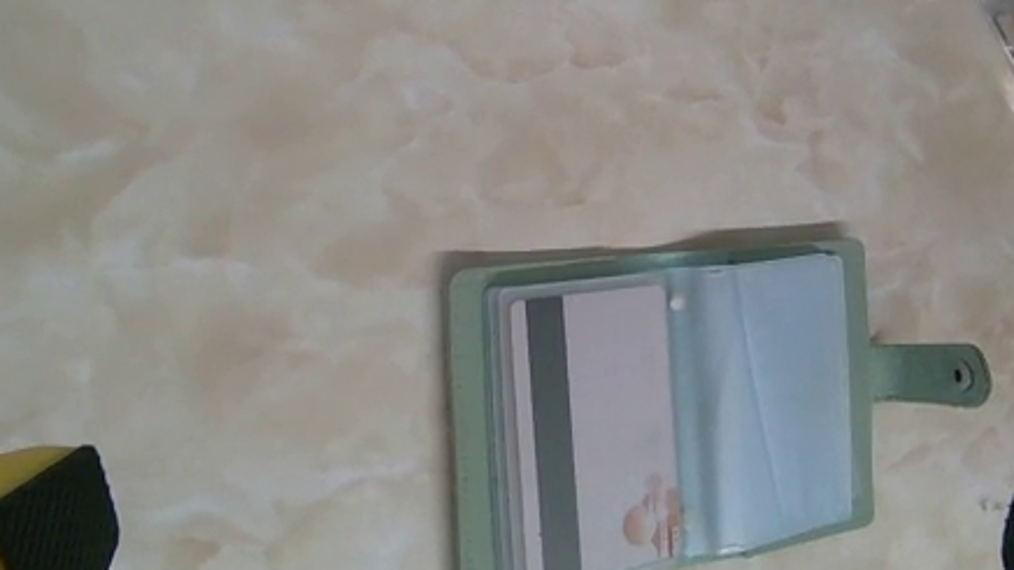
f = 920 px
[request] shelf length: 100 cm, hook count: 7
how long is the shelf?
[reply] 100 cm
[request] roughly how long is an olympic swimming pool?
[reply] 50 meters
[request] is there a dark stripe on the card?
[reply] yes, there is
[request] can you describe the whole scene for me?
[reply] a green card holder lies open on a pale, marbled beige surface, with a card with a dark stripe in its left side and a clear, bluish sleeve on the right. its strap with a snap sticks out to the right. a black and yellow gripper tip pokes in at the lower left, and bits of other things show at the right edge.
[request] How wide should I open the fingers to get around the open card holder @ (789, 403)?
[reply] about 10.4 centimeters
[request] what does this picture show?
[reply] an open green card holder with a striped card inside, lying on a marbled beige surface.
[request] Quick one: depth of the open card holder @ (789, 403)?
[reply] about 31.1 centimeters
